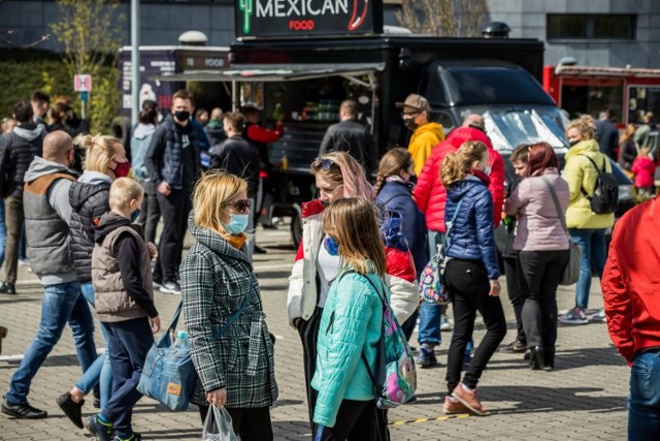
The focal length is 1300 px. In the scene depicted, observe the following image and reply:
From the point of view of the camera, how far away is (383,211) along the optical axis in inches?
276

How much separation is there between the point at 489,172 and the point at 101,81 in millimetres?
25331

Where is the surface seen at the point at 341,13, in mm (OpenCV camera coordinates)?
(152, -2638, 16641)

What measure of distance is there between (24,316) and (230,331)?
22.1 feet

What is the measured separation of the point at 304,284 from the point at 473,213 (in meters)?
2.62

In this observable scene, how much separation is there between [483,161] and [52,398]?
338 cm

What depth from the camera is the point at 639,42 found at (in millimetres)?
43000

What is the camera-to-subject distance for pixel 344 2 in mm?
16594

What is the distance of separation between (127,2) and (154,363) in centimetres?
3401

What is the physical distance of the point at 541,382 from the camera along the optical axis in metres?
9.59

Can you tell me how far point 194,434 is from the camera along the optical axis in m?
8.04

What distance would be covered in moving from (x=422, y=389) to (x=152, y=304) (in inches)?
108

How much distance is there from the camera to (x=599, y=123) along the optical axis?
22125mm

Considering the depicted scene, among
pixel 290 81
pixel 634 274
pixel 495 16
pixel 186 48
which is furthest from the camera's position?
pixel 495 16

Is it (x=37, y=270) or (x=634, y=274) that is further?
(x=37, y=270)

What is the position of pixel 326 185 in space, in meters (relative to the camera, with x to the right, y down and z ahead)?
(-0.02, -0.18, 6.61)

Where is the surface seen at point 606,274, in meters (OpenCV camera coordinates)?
(1.13, 0.22, 5.30)

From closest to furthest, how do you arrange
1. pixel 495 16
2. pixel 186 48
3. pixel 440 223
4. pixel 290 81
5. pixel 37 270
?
pixel 37 270
pixel 440 223
pixel 290 81
pixel 186 48
pixel 495 16

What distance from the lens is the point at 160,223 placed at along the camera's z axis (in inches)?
790

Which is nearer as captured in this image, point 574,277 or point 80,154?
point 574,277

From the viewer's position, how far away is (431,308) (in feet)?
32.7

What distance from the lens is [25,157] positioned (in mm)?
12922

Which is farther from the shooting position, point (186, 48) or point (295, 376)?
point (186, 48)
